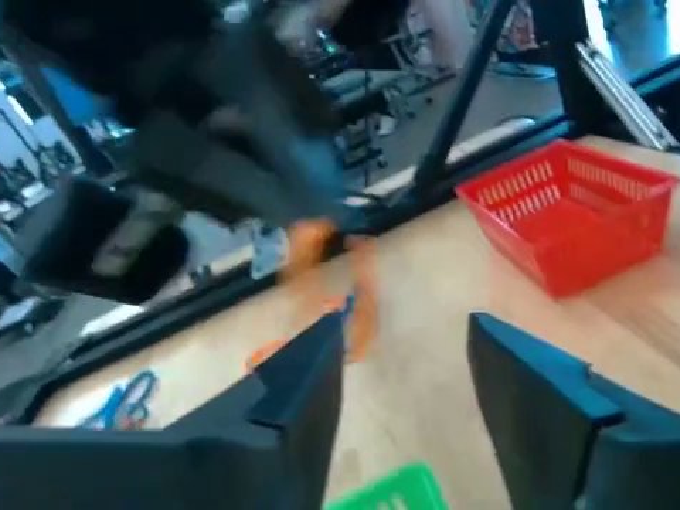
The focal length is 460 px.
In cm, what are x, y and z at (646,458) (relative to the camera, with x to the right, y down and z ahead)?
(3.4, 2.3, 4.9)

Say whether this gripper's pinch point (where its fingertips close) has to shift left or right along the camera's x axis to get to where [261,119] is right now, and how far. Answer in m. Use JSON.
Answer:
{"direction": "left", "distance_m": 0.043}

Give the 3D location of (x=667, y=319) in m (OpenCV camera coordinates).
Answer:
(0.202, 0.040, 0.267)

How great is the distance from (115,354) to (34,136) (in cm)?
442.1

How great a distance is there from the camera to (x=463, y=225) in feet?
1.562

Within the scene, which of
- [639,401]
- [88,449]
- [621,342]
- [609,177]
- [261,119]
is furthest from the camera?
[609,177]

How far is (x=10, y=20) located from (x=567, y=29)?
1.695ft

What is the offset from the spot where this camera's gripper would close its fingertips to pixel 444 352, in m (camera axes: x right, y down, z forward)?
(0.059, 0.051, 0.223)

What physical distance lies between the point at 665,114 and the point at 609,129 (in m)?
0.090

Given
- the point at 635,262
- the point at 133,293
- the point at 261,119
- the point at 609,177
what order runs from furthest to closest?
the point at 609,177 → the point at 635,262 → the point at 133,293 → the point at 261,119

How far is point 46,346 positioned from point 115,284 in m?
3.540

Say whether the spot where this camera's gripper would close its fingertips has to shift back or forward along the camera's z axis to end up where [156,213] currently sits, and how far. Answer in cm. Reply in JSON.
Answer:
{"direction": "forward", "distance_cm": 8.1}

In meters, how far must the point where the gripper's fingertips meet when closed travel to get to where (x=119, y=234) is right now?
0.137

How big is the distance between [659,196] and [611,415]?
295mm

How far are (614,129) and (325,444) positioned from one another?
559 mm

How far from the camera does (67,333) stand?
10.482 ft

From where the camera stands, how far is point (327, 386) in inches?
3.16

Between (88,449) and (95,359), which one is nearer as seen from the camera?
(88,449)

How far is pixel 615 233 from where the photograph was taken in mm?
299

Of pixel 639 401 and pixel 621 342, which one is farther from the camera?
pixel 621 342

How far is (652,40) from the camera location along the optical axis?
3037mm

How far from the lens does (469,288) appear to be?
383mm

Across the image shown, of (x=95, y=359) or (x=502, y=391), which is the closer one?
(x=502, y=391)

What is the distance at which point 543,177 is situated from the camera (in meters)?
0.424

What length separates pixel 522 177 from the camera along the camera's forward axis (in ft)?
1.390

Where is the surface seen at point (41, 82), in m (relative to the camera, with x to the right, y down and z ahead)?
(-0.593, -0.343, 0.949)

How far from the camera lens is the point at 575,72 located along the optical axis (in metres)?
0.504
